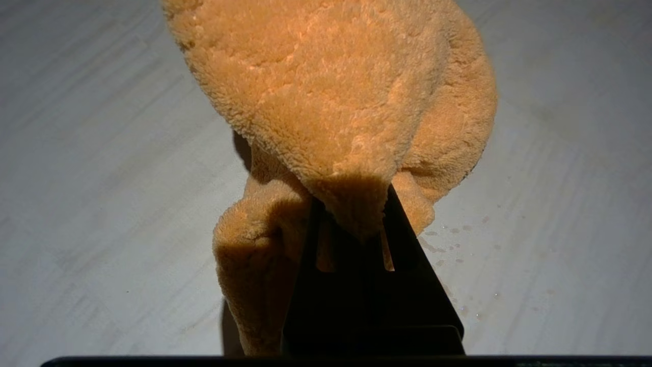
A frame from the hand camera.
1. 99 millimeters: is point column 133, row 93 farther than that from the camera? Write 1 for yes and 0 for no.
1
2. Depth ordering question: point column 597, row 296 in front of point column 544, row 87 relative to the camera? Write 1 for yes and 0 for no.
1
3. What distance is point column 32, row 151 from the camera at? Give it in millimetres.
Approx. 211 millimeters.
